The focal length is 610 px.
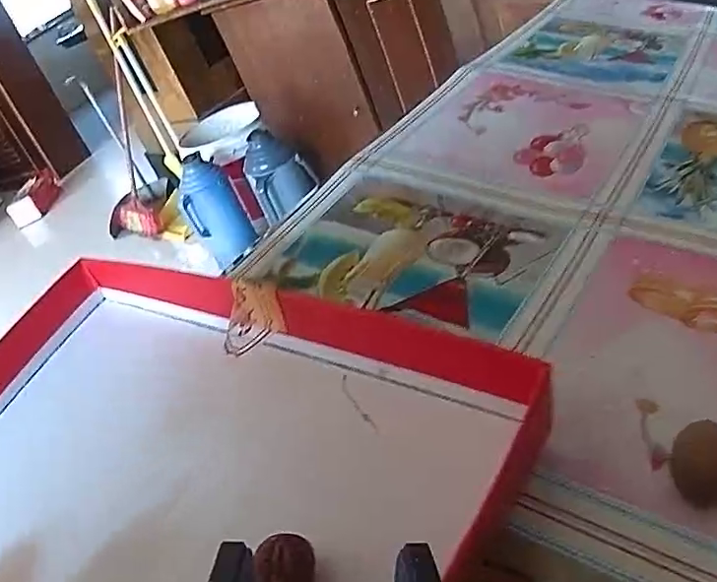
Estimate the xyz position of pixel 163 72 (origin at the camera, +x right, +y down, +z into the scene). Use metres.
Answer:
(-0.635, -0.761, 1.892)

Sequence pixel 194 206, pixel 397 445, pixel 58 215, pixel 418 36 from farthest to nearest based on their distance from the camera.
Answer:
pixel 58 215, pixel 194 206, pixel 418 36, pixel 397 445

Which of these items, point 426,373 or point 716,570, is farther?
point 426,373

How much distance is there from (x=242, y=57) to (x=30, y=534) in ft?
5.16

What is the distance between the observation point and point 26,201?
285.5 cm

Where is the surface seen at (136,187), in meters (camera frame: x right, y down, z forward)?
(-0.826, -0.414, 2.174)

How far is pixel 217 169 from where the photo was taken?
1637 millimetres

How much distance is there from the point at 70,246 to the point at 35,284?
0.757 feet

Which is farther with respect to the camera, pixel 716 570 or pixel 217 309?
pixel 217 309

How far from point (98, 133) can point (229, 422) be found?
3.90 metres

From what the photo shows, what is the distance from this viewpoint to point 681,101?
336 millimetres

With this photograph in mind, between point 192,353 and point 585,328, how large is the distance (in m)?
0.16

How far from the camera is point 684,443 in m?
0.15

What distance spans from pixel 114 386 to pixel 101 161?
3302mm

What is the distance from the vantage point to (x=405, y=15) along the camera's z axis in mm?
1332

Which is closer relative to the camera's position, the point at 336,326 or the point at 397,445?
the point at 397,445

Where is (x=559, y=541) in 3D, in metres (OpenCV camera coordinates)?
(0.060, 0.071, 0.160)

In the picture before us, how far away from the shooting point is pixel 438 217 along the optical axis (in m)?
0.30

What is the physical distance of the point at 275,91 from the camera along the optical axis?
63.09 inches

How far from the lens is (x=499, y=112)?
1.198ft

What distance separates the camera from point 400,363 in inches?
8.09

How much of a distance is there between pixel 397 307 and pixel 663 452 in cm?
12.5

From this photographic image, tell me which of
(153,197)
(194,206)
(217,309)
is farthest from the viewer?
(153,197)
